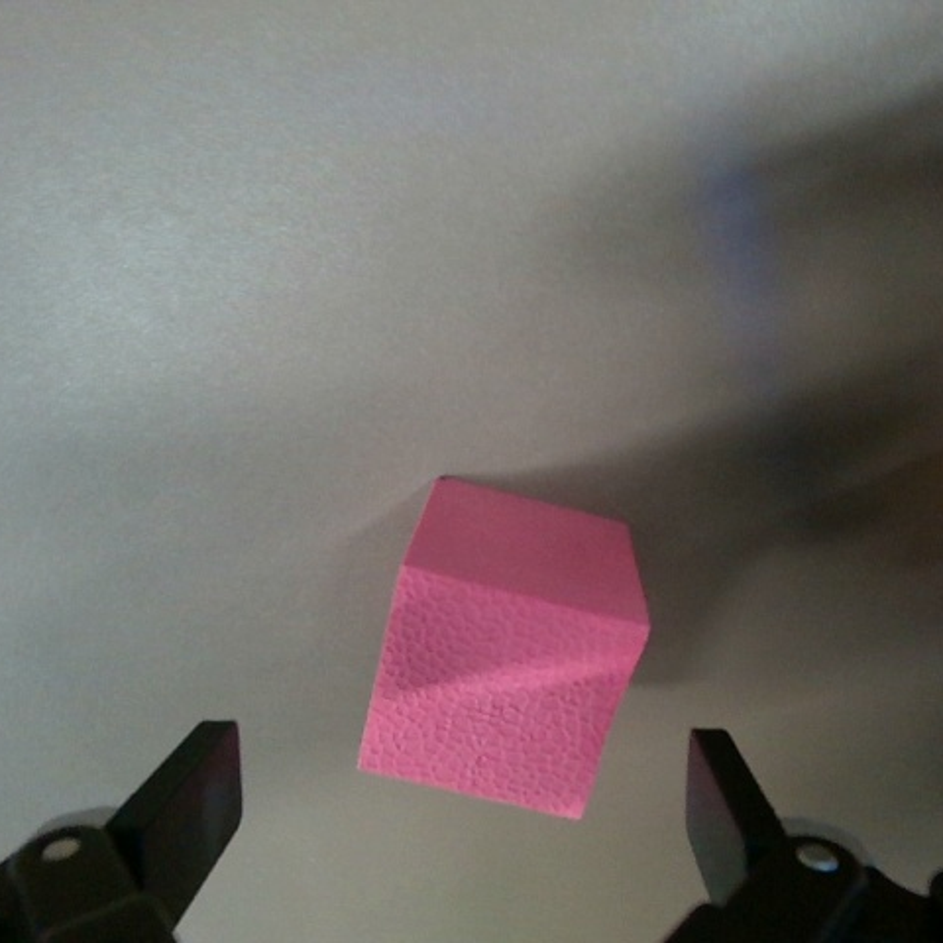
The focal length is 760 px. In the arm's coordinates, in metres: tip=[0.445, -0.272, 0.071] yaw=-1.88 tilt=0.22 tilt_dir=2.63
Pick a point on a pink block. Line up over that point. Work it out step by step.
Pink block: at (517, 617)
Going straight down, the gripper lands at: (474, 708)
Error right in the image ~ 0.012 m
Error up in the image ~ 0.026 m
Image right, in the arm's axes = (cos(yaw), sin(yaw)) = (cos(-1.88), sin(-1.88)) = (-0.304, -0.953)
Image up, in the arm's axes = (-sin(yaw), cos(yaw)) = (0.953, -0.304)
Move = error right * image right + error up * image up = 0.012 * (-0.304, -0.953) + 0.026 * (0.953, -0.304) = (0.021, -0.019) m
Target = tip + move = (0.445, -0.272) + (0.021, -0.019) = (0.466, -0.291) m
Length of the move = sqrt(0.021**2 + (-0.019)**2) = 0.028 m
Lined up to begin with (within 0.02 m)? 0.028 >= 0.02, so no
